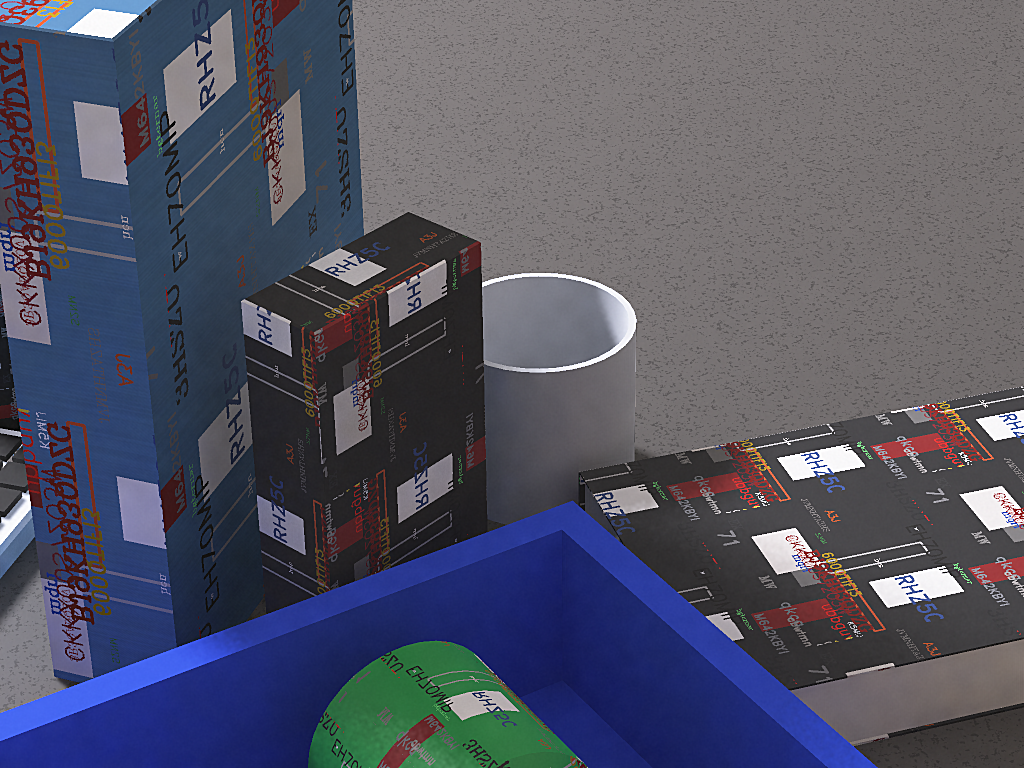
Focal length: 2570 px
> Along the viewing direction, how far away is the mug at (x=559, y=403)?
41.8 in
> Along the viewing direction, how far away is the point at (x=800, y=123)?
55.8 in
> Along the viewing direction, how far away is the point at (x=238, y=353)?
38.9 in
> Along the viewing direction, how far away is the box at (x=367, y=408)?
36.6 in
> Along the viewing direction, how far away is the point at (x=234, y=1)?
36.6 in
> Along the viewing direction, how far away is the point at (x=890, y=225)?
51.9 in
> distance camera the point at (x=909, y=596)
39.1 in
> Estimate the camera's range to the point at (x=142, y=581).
38.1 in
